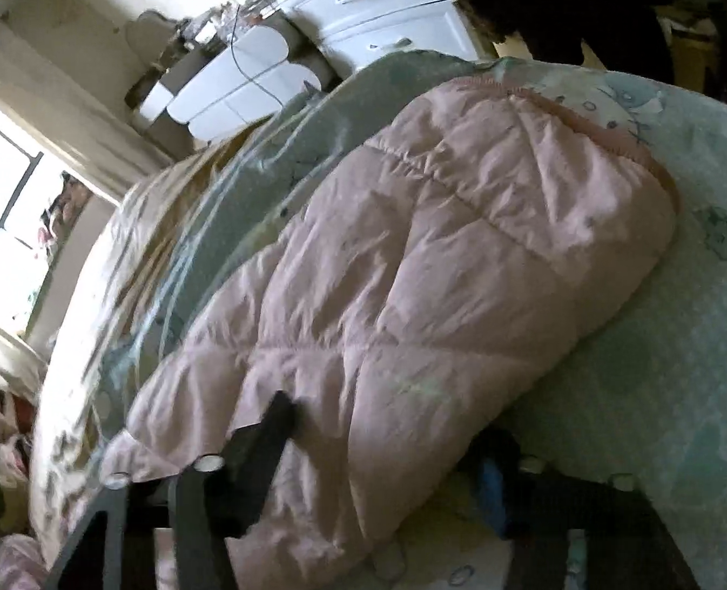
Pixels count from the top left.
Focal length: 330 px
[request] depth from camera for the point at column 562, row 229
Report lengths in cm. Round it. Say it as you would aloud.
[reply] Nine centimetres.
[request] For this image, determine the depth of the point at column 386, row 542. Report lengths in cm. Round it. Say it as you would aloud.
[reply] Ten centimetres.
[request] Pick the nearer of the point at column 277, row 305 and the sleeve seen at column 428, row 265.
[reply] The sleeve seen at column 428, row 265.
